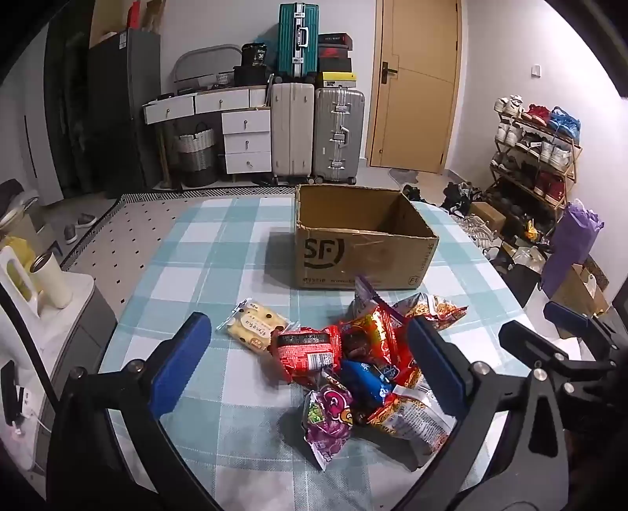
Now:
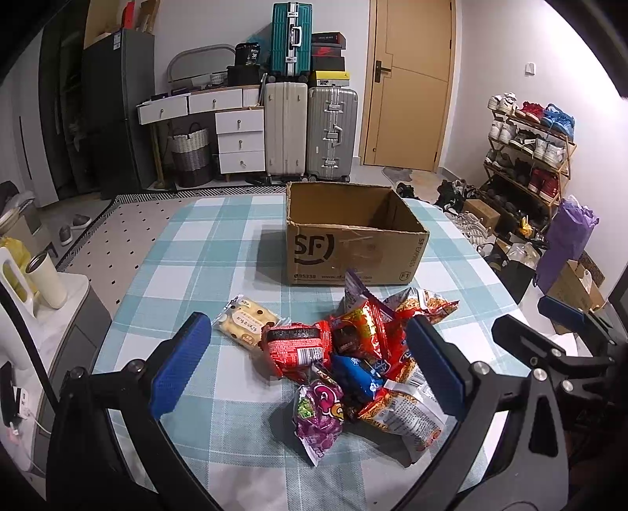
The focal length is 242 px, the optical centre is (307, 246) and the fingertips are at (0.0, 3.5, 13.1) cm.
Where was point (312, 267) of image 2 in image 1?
[321, 271]
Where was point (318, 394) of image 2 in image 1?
[328, 400]
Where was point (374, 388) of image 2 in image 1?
[384, 393]
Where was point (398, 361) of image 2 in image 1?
[407, 367]
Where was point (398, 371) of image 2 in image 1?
[407, 376]
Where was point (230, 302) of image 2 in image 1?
[238, 305]
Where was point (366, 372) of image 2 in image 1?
[375, 378]
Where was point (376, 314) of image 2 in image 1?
[386, 320]
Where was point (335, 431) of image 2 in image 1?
[344, 436]
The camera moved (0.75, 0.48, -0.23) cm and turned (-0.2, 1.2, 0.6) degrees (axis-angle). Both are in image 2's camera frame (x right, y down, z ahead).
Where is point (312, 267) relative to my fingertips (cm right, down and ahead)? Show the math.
Same point in image 1: (321, 271)
Lens distortion: small
Corrected for the turn = (321, 271) rotated by (0.2, -1.2, -0.6) degrees = (316, 270)
Disparity in x = 316 - 312 = 4 px, too small to triangulate
Depth ~ 38.6 cm
Right of the camera ~ 0.7 cm
Down from the camera ~ 3.5 cm
From the fingertips = (right, down, depth) - fingertips = (0.7, 3.5, 38.6) - (0.0, 3.5, 13.1) = (0.7, 0.0, 25.5) cm
Is that point where the fingertips would close? no
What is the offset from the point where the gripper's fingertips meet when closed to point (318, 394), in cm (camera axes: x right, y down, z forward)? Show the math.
Same point in image 1: (328, 400)
Lens distortion: too large to triangulate
Depth ~ 21.8 cm
Right of the camera ~ 1.1 cm
Down from the camera ~ 15.5 cm
From the fingertips = (right, down, depth) - fingertips = (1.1, 15.5, 21.8) - (0.0, 3.5, 13.1) = (1.1, 12.0, 8.7) cm
Is that point where the fingertips would close? no
